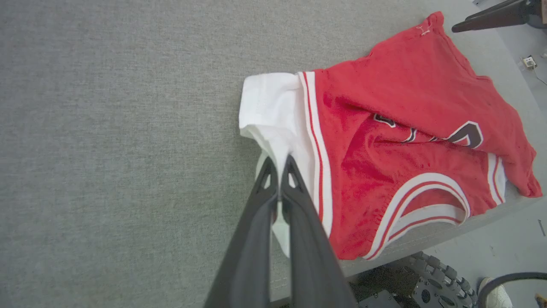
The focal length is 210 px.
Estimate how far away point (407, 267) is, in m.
0.447
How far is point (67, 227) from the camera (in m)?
0.121
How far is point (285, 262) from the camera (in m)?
0.165
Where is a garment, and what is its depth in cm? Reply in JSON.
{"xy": [398, 126], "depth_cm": 20.0}
